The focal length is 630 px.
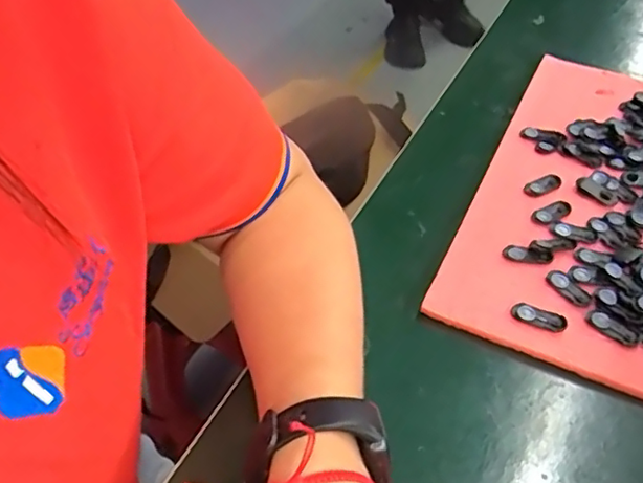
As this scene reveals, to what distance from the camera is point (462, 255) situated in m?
0.39

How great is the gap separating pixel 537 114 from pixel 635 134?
0.256 ft

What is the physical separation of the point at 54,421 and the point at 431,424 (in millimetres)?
180

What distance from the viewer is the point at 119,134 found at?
247mm

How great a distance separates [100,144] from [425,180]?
0.879ft

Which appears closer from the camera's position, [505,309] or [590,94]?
[505,309]

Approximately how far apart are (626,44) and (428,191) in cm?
34.1

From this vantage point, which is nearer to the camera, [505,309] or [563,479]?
[563,479]

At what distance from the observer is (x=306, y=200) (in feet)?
1.17

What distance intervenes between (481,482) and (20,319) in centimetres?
21.6

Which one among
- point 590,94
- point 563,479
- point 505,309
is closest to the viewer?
point 563,479

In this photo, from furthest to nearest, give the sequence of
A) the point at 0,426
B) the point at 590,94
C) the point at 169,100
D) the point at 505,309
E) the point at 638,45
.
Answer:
1. the point at 638,45
2. the point at 590,94
3. the point at 505,309
4. the point at 169,100
5. the point at 0,426

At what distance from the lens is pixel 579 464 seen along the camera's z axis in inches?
11.98

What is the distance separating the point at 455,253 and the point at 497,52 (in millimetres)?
298

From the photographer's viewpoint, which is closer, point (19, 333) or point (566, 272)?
point (19, 333)

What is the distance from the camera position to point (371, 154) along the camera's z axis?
31.18 inches

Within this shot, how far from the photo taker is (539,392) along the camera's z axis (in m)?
0.34

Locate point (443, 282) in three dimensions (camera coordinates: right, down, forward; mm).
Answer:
(74, 25, 377)

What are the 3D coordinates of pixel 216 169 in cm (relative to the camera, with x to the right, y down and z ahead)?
(-4.9, -3.4, 29.8)

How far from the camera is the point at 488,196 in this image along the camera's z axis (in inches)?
17.17

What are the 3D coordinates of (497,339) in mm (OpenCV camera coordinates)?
(100, 56, 352)

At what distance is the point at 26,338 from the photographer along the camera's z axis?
0.22 m

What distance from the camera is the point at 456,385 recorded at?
1.118 feet
